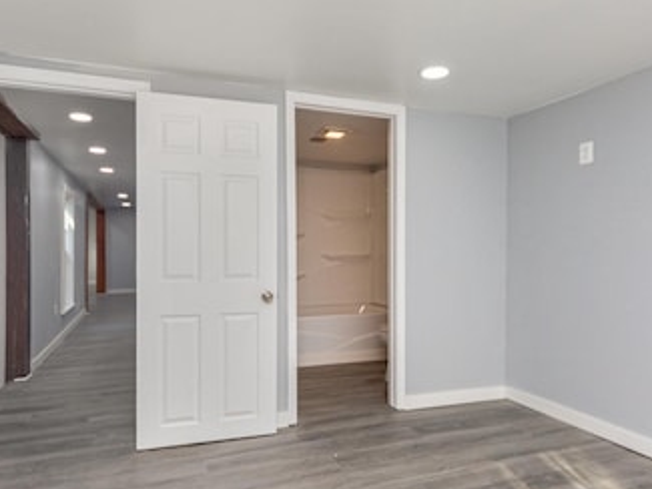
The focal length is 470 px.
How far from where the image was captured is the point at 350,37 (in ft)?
7.62

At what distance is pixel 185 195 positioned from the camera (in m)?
2.81

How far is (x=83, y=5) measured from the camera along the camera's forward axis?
205 cm

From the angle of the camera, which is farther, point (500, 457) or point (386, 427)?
point (386, 427)

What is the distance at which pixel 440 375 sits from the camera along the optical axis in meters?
3.46

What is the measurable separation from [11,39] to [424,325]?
9.73ft

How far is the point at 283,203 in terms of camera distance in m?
3.08

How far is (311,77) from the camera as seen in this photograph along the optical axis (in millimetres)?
2875

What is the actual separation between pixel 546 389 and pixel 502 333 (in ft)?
1.75

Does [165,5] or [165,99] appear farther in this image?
[165,99]

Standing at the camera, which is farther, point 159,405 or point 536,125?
point 536,125

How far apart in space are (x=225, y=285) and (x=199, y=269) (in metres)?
0.18

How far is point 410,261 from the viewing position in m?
3.40

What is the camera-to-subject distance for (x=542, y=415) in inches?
126

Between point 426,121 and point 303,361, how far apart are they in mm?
2661

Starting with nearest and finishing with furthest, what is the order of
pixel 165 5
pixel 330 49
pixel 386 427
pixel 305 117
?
pixel 165 5
pixel 330 49
pixel 386 427
pixel 305 117

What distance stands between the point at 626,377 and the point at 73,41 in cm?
351

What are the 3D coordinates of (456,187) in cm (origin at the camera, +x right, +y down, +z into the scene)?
(99, -42, 354)

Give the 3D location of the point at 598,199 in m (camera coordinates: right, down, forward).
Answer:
(1.71, -0.27, 2.90)

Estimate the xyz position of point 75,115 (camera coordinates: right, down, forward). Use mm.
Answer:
(-1980, -1017, 3830)

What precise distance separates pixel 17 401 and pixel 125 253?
945 centimetres

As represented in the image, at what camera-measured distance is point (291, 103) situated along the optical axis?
3098mm

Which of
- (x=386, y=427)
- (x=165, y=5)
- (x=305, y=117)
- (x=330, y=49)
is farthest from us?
(x=305, y=117)
